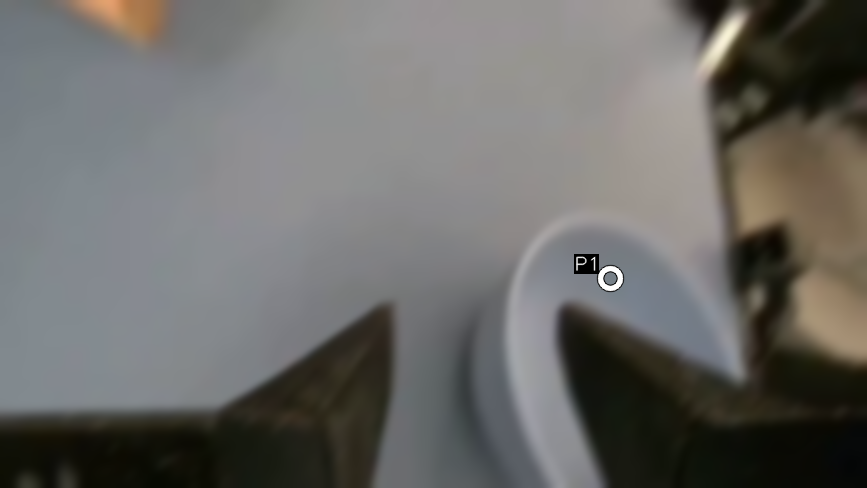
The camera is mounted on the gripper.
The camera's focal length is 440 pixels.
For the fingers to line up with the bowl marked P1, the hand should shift 0.093m to the right.
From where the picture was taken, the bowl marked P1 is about 0.263m away.
